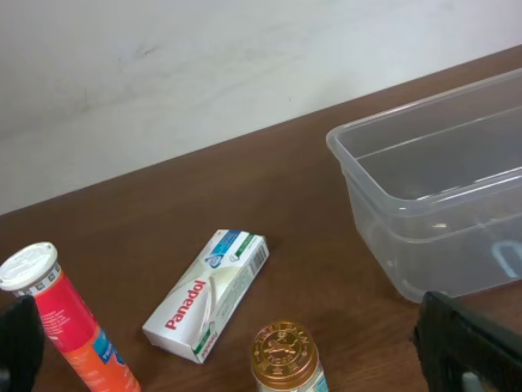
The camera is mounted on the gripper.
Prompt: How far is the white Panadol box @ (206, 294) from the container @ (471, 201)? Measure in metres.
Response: 0.195

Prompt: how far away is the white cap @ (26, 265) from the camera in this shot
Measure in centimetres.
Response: 20.2

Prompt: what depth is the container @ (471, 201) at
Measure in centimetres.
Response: 22.3

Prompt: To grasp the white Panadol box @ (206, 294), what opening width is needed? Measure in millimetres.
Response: 52

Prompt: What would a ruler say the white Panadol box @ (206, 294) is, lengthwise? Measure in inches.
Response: 4.7

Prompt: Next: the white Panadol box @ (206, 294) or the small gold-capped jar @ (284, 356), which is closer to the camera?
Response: small gold-capped jar

